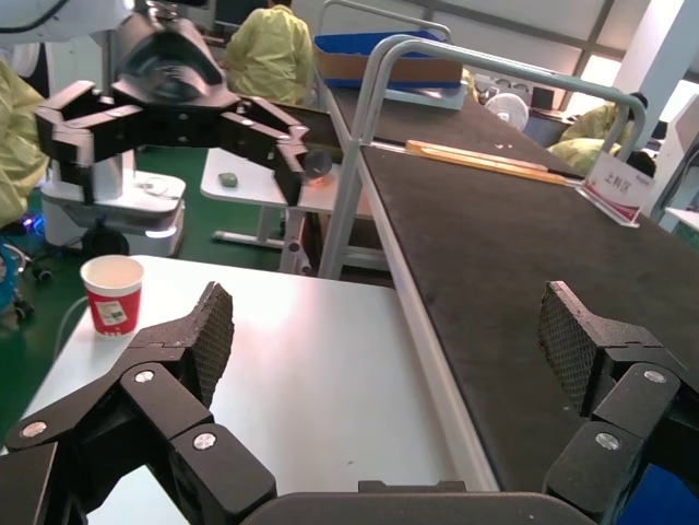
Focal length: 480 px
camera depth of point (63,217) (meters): 2.2
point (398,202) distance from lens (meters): 0.9
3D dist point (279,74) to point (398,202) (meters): 2.5
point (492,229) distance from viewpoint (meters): 0.8
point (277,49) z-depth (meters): 3.0
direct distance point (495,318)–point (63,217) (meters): 2.2
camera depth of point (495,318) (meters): 0.6
